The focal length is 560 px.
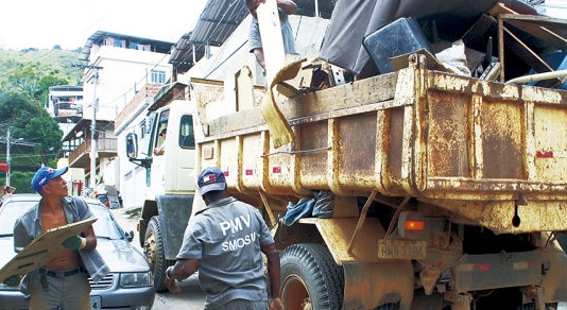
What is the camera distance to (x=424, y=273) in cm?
385

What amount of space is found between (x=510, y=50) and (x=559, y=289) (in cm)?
192

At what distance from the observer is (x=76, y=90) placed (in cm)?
6783

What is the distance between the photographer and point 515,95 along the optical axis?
3.49m

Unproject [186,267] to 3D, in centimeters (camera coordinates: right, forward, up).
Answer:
(-55, 317, -64)

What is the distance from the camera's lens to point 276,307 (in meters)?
3.46

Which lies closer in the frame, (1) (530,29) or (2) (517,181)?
(2) (517,181)

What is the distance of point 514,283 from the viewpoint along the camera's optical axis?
4.01 m

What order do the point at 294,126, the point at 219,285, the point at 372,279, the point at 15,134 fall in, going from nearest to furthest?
the point at 219,285, the point at 372,279, the point at 294,126, the point at 15,134

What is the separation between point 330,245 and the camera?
3891 mm

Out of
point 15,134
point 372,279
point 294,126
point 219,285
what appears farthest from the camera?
point 15,134

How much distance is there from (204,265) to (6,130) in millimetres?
50808

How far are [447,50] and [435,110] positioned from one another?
5.33ft

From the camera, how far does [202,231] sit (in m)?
3.21

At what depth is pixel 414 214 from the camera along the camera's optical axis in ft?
12.0

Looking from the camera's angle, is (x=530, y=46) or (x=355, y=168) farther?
(x=530, y=46)

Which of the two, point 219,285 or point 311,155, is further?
point 311,155

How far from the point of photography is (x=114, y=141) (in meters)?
39.2

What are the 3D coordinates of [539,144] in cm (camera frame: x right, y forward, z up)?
(166, 359, 6)

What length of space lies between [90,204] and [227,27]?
16803mm

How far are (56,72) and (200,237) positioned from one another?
248 ft

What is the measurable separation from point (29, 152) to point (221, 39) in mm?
33717

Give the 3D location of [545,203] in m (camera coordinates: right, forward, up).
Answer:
(1.72, 3.62, -0.32)
